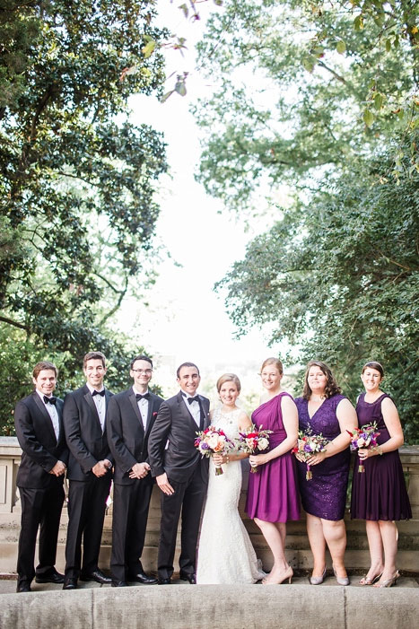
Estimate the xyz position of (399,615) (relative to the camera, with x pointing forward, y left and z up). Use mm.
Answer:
(4652, -1290, -2038)

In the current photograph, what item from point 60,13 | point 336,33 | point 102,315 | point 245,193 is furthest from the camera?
point 102,315

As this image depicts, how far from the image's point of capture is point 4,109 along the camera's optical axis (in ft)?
35.1

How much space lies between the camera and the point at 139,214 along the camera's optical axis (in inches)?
484

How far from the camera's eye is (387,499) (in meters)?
5.45

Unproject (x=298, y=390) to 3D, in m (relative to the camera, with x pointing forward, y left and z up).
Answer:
(9.87, -1.28, -1.10)

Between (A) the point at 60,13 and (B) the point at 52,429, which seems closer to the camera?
(B) the point at 52,429

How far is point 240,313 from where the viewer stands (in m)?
12.0

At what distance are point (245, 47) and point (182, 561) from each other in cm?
1325

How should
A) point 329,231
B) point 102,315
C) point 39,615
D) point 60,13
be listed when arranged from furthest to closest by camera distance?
point 102,315, point 60,13, point 329,231, point 39,615

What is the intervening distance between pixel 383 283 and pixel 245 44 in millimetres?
9531

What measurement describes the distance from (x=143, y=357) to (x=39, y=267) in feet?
60.2

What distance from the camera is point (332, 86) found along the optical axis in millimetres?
16844

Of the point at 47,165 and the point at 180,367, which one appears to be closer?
the point at 180,367

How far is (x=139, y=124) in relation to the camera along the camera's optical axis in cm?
1262

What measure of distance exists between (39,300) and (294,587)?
7757 mm

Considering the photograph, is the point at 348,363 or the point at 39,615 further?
the point at 348,363

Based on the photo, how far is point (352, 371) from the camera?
1064 centimetres

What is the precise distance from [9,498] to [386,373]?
16.4 feet

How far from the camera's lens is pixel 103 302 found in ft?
83.3

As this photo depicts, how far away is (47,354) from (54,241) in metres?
2.34

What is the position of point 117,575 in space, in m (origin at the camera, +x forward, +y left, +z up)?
(5.51, 0.74, -2.10)

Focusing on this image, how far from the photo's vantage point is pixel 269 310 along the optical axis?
11469mm
